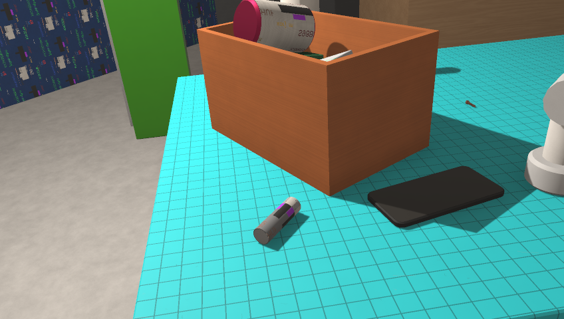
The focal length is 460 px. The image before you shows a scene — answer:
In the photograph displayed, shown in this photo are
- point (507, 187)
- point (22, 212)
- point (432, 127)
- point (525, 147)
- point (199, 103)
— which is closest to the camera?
point (507, 187)

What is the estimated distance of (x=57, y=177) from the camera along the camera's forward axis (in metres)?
1.960

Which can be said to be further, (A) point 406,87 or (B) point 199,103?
(B) point 199,103

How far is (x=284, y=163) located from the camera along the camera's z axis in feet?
2.093

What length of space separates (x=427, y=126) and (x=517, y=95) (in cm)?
28.5

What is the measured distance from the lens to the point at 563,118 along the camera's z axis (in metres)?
0.509

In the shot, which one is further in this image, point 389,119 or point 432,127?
point 432,127

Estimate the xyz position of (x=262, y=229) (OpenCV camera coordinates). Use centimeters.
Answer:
(-2.1, 7.6, 49.2)

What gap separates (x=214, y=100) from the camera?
0.748 metres

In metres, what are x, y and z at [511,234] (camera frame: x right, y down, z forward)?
(0.245, 0.081, 0.488)

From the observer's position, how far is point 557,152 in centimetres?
53.7

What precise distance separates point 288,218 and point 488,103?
19.18 inches

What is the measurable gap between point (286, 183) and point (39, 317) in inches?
39.62

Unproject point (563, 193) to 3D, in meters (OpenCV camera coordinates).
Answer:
(0.332, 0.040, 0.539)

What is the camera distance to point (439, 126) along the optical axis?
73.7 centimetres

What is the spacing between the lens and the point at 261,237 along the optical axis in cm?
49.9

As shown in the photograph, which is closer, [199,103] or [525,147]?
[525,147]

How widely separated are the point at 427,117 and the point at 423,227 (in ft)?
0.670

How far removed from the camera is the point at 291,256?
1.581ft

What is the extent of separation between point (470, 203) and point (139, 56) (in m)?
1.834

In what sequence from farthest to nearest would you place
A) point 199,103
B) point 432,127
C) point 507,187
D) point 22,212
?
point 22,212 > point 199,103 > point 432,127 > point 507,187

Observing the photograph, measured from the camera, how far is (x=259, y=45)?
596mm

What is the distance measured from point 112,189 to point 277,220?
58.59 inches
